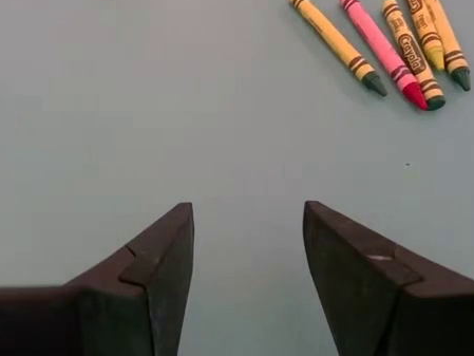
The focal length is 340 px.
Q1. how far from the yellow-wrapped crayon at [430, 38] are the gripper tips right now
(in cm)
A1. 16 centimetres.

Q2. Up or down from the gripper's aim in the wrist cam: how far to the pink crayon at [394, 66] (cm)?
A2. Up: 4 centimetres.

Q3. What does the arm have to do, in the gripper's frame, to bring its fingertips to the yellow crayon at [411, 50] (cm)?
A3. Right: 9 centimetres, up: 5 centimetres, forward: 10 centimetres.

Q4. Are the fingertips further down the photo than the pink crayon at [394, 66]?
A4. Yes.

